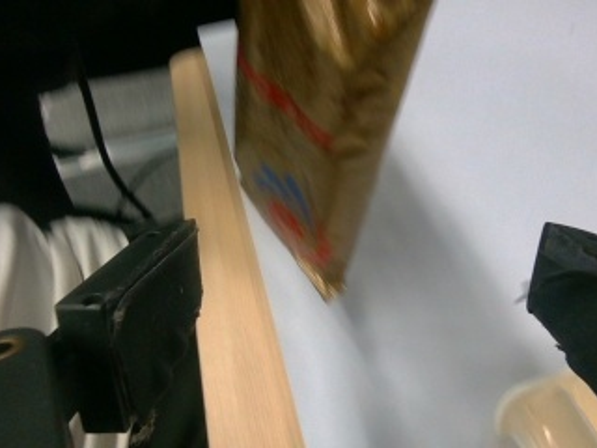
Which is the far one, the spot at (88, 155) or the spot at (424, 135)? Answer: The spot at (88, 155).
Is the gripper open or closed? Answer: Open
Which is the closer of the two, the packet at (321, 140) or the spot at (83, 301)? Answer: The spot at (83, 301).
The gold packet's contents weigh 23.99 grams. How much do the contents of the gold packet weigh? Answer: 23.99 grams
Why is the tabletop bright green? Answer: The tabletop isn't green; it is a pale white or light grey.
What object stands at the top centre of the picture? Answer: A shiny gold packet
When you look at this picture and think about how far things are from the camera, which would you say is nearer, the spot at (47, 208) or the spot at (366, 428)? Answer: The spot at (366, 428).
